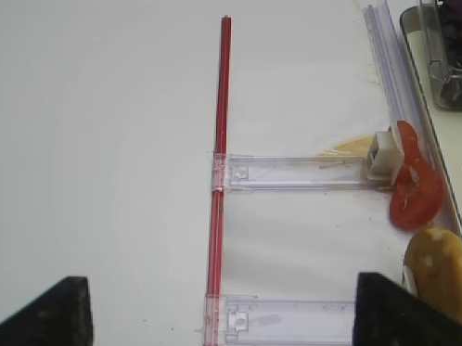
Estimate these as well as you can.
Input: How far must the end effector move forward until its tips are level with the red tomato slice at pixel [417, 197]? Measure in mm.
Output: Around 221 mm.
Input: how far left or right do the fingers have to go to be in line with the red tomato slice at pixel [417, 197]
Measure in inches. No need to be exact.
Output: Right: 6 in.
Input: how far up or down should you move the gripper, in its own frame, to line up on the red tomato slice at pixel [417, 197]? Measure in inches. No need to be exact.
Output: Down: 2 in.
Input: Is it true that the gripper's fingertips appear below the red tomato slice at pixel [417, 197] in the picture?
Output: Yes.
